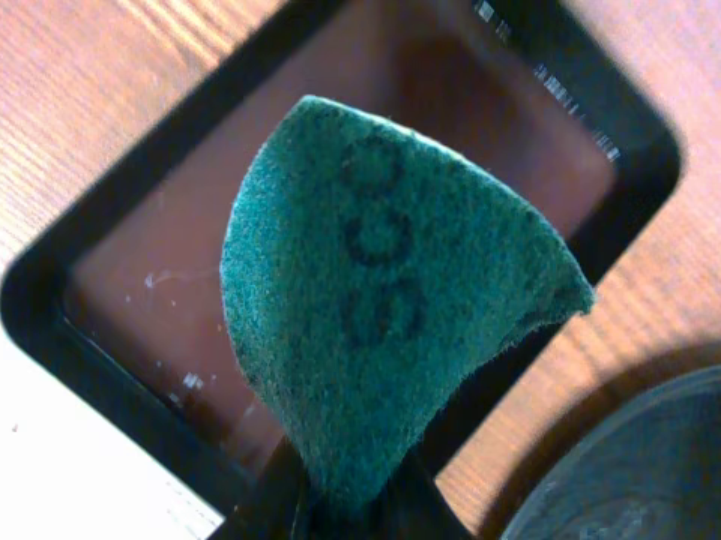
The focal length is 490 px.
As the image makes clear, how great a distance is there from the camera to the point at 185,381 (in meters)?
0.227

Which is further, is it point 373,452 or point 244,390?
point 244,390

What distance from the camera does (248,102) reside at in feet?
0.761

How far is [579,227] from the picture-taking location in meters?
0.272

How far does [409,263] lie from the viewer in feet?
0.224

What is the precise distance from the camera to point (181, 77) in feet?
0.745

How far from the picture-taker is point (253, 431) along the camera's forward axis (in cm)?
23.4

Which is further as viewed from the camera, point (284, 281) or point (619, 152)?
point (619, 152)

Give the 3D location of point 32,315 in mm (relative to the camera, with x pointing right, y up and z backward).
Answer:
(-134, -19, -192)

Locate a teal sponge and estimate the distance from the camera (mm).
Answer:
(383,300), 68 mm

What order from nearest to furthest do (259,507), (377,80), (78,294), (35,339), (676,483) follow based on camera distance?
(259,507) → (35,339) → (78,294) → (377,80) → (676,483)

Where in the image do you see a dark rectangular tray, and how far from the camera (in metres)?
(56, 300), 0.211 metres

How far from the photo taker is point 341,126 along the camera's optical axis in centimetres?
7.1

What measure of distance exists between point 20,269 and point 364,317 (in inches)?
6.66

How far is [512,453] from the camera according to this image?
0.267 meters

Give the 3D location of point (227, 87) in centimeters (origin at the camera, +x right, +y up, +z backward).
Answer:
(-6.1, 8.4, -22.2)

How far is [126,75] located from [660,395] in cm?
32.5

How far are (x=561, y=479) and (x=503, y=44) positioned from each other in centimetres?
23.4

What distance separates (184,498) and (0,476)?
3.19 inches
